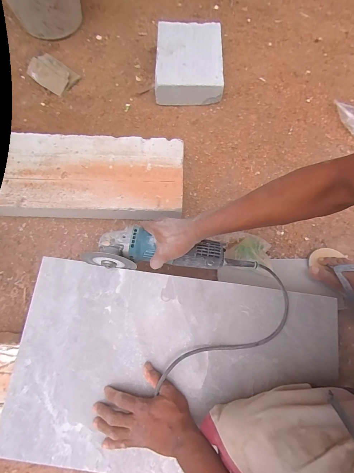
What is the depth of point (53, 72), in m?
0.717
